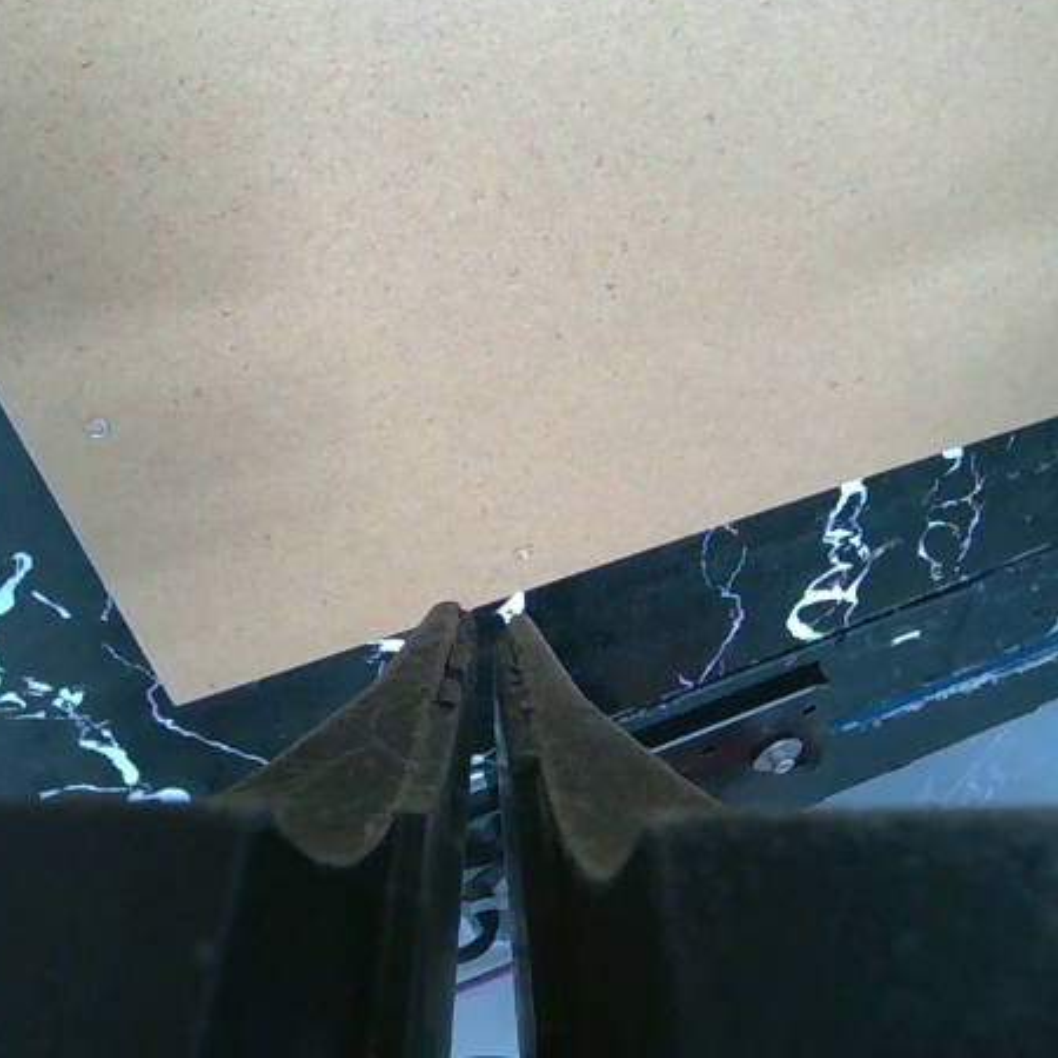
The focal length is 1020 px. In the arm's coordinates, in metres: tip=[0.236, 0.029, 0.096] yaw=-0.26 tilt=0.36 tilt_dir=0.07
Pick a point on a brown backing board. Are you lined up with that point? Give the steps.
Brown backing board: pixel (518, 245)
Going straight down, the gripper lands at: (355, 339)
Error right in the picture ~ 0.034 m
Error up in the picture ~ 0.014 m
Picture right, in the arm's axes = (cos(yaw), sin(yaw)) = (cos(-0.26), sin(-0.26)) = (0.966, -0.257)
Picture up, in the arm's axes = (-sin(yaw), cos(yaw)) = (0.257, 0.966)
Move = error right * picture right + error up * picture up = 0.034 * (0.966, -0.257) + 0.014 * (0.257, 0.966) = (0.036, 0.005) m
Goal = tip + move = (0.236, 0.029) + (0.036, 0.005) = (0.272, 0.034) m
Distance to move = sqrt(0.036**2 + 0.005**2) = 0.036 m
Lined up (within 0.02 m)? 0.036 >= 0.02, so no
